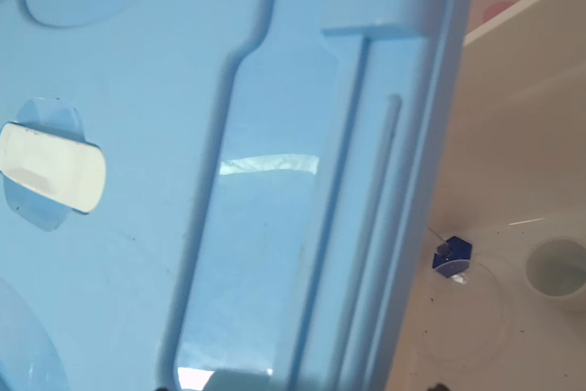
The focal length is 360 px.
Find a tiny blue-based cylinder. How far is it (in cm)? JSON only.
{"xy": [451, 257], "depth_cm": 36.4}
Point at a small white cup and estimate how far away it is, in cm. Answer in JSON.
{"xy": [559, 275], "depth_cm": 25.5}
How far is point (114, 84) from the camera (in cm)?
13.3
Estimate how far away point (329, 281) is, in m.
0.07
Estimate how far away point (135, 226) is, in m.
0.12
